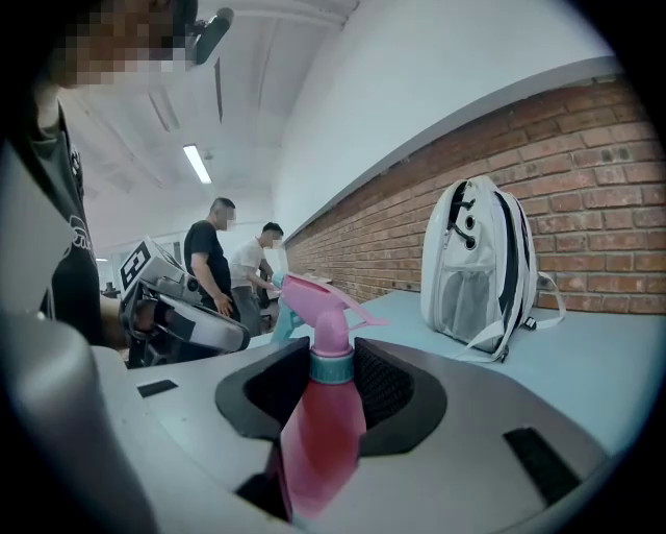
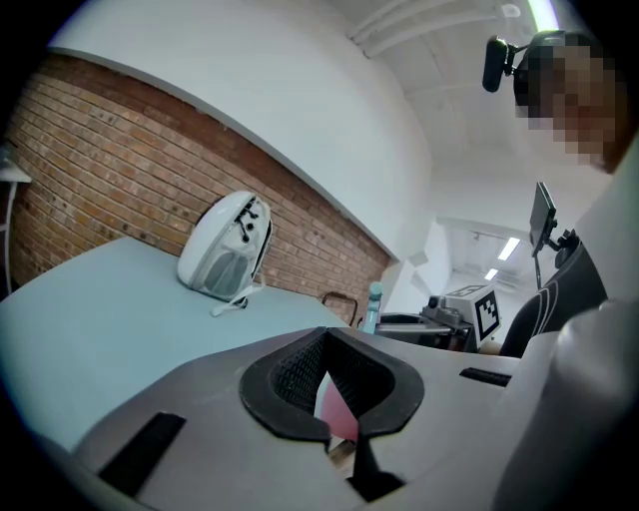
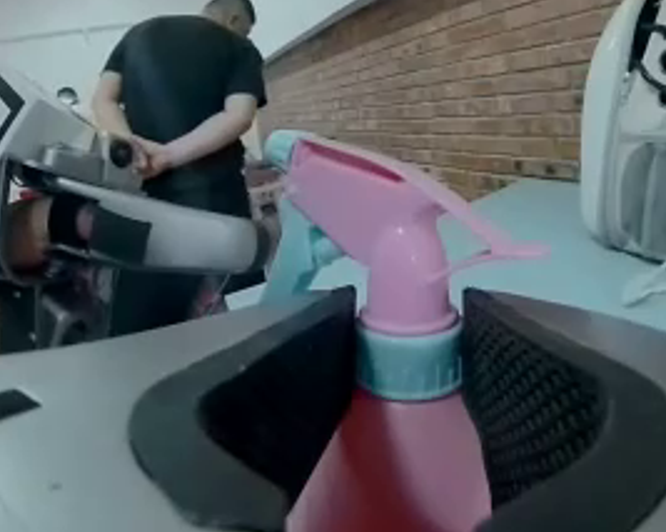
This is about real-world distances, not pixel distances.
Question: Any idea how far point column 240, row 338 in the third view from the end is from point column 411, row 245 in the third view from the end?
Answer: About 0.81 m.

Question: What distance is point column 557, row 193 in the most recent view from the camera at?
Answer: I'd estimate 0.79 m.

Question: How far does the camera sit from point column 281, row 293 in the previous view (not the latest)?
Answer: Roughly 0.88 m from the viewpoint.

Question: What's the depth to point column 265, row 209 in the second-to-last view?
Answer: Its depth is about 0.54 m.

